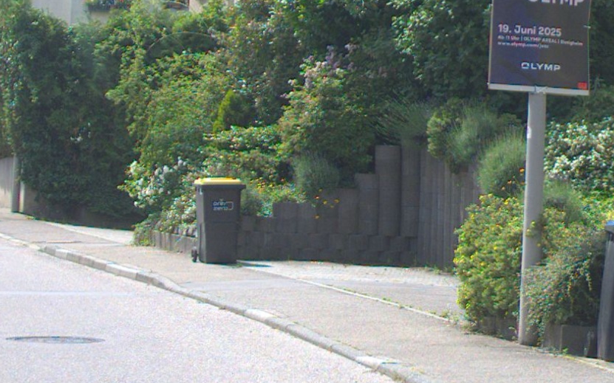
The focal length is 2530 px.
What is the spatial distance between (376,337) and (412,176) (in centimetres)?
1227

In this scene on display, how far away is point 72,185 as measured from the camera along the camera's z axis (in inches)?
1930

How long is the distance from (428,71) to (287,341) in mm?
12081

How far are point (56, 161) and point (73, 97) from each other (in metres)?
1.27

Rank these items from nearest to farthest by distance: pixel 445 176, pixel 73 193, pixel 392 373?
pixel 392 373
pixel 445 176
pixel 73 193

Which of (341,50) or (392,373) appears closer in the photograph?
(392,373)

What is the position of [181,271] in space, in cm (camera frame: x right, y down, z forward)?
(-153, 97, 3083)

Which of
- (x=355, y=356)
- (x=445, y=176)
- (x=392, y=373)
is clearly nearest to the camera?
(x=392, y=373)

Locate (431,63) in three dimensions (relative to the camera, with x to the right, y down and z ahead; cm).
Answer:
(164, -168, 3339)

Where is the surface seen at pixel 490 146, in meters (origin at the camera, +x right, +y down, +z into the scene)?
(2.29, -0.56, 31.54)

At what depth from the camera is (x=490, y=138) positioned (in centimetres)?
3153

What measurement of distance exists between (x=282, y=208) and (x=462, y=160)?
2.64 metres

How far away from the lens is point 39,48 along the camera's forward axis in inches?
1920

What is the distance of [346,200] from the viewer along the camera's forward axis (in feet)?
110

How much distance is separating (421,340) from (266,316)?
3.23m

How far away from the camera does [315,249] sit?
1318 inches

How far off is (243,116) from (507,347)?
15981 mm

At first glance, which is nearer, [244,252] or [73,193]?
[244,252]

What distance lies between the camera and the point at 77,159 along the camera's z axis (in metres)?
49.2

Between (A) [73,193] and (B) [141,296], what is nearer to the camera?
(B) [141,296]

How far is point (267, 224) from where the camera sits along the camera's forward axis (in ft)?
110

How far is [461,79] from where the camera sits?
33.0 metres

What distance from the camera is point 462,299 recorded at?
1039 inches
